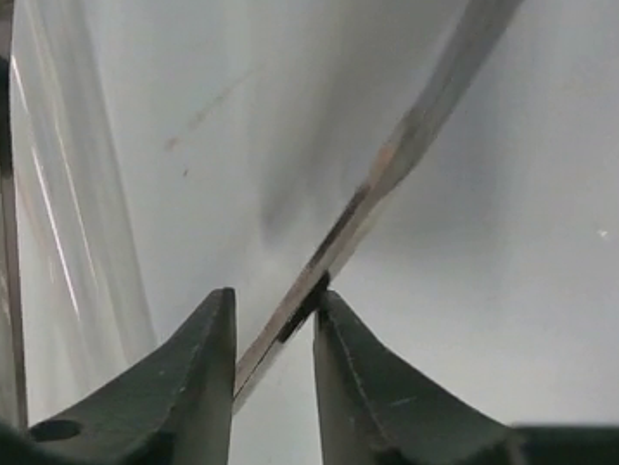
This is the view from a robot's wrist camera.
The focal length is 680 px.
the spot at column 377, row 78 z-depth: 13.8 centimetres
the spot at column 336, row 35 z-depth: 13.6 centimetres
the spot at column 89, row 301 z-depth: 19.2 centimetres
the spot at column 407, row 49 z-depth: 13.4 centimetres
